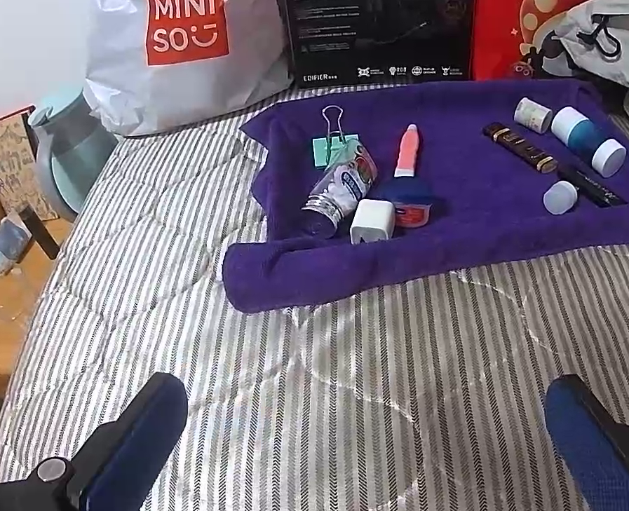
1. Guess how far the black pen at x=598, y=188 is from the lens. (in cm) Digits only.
30.5
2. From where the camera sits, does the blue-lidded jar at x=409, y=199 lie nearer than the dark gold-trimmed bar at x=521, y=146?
yes
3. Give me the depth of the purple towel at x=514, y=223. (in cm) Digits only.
26.7
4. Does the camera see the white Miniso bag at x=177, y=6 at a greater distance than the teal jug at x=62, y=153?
no
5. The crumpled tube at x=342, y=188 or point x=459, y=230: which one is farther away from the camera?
crumpled tube at x=342, y=188
